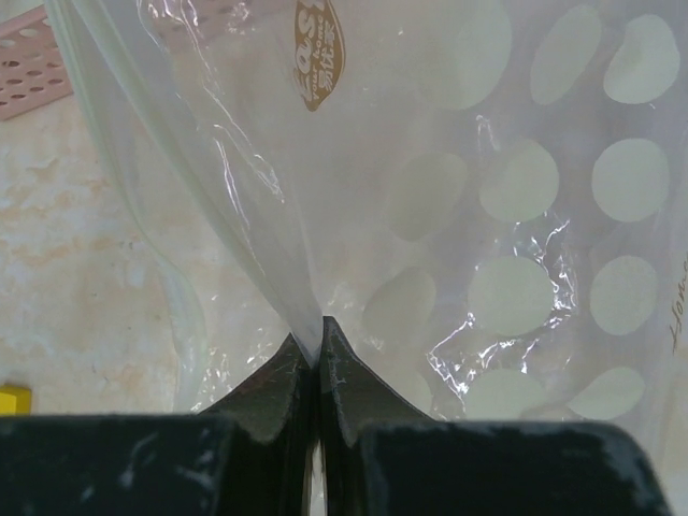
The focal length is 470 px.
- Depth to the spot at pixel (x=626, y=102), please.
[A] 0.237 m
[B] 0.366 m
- [A] 0.237 m
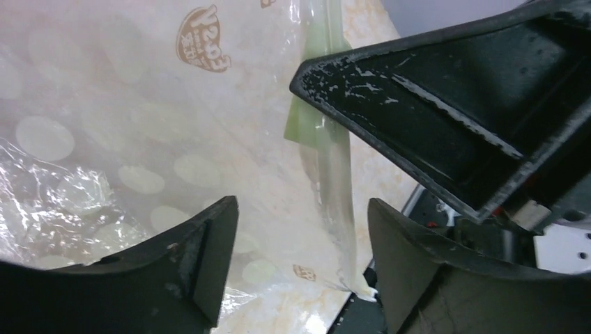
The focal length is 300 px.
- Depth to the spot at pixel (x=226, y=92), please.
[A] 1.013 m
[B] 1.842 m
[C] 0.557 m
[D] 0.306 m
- [D] 0.306 m
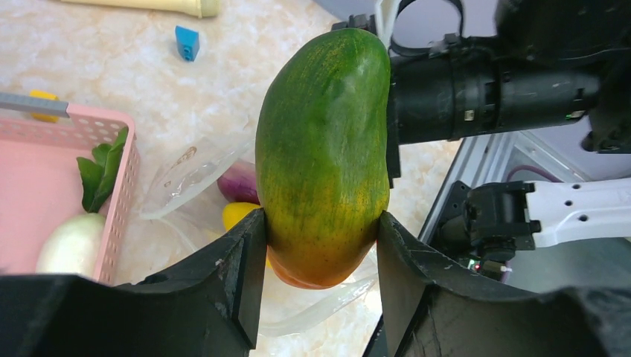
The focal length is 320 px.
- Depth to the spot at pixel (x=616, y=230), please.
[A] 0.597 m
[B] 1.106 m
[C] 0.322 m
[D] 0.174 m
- [C] 0.322 m
